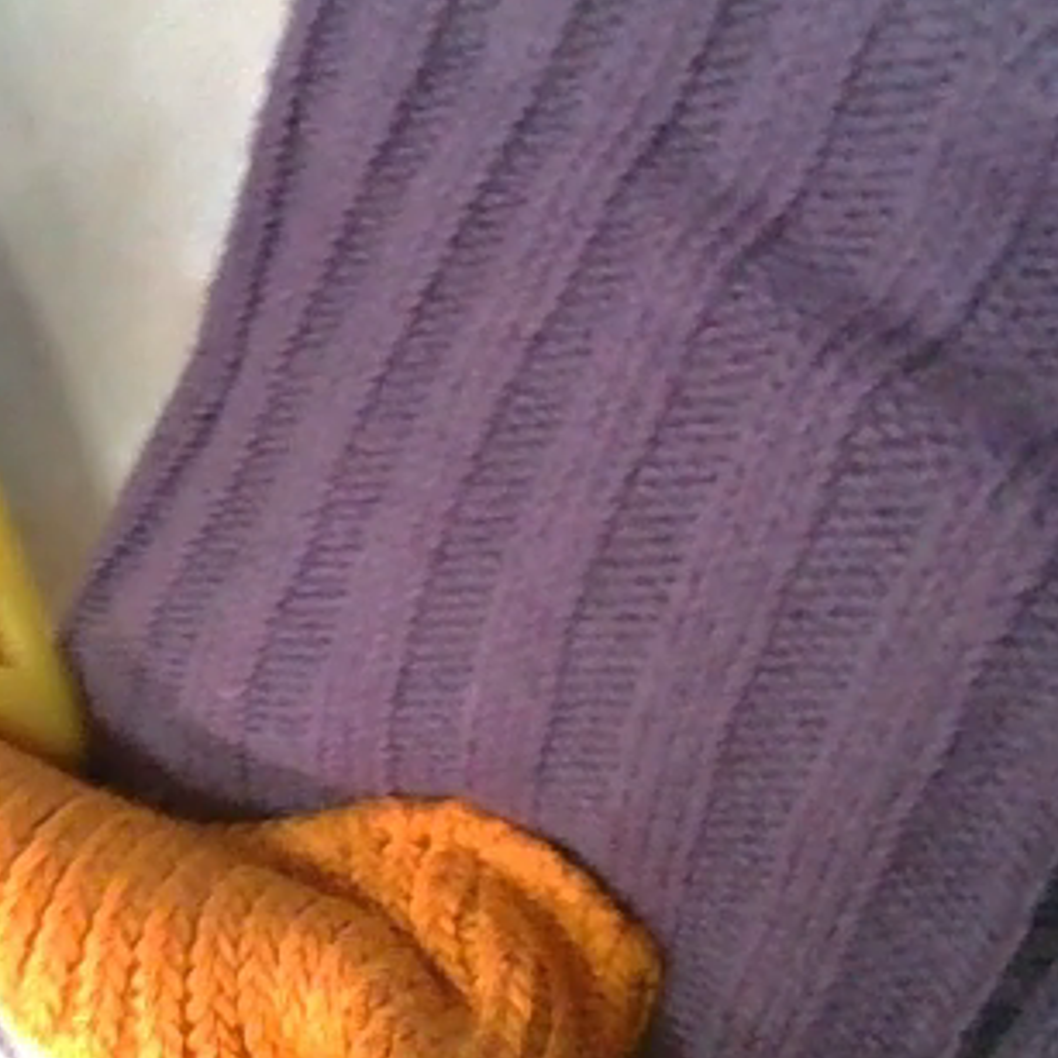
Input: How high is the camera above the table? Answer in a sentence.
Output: It's 0.087 meters up.
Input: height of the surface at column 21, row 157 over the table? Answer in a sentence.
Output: It's 0.000 meters up.
